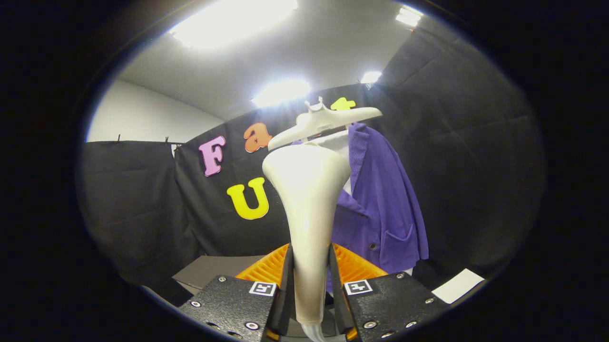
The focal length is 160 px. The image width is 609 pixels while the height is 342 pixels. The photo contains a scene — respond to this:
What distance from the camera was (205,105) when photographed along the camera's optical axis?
2126 millimetres

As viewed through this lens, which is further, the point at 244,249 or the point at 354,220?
the point at 244,249

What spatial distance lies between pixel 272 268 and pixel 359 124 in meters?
0.433

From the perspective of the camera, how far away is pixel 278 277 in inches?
3.19

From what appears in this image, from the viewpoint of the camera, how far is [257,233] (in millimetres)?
1001

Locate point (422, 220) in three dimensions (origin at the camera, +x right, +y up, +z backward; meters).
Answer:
(0.328, -0.143, -0.350)

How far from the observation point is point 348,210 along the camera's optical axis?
39.2cm

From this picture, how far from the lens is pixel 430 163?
0.669 metres

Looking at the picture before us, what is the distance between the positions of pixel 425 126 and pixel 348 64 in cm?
259.7

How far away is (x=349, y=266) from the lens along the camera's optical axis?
0.299 feet

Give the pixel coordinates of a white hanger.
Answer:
[323, 122]

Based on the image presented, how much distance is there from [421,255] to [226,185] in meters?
1.217

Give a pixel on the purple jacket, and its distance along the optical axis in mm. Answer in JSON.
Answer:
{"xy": [380, 199], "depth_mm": 377}

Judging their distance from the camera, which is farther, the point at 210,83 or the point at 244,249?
the point at 210,83

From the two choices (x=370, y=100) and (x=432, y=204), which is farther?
(x=370, y=100)

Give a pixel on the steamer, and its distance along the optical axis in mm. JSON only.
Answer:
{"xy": [308, 199], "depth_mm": 137}

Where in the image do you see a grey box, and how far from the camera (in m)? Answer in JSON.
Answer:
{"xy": [214, 270], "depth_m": 0.434}

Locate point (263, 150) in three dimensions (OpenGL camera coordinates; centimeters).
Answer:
(-32.8, 22.0, -106.0)

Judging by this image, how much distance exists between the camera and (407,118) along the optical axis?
2.550ft

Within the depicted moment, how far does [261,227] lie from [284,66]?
2.656 meters

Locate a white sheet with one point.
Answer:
(459, 285)

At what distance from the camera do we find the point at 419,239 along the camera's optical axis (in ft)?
1.145
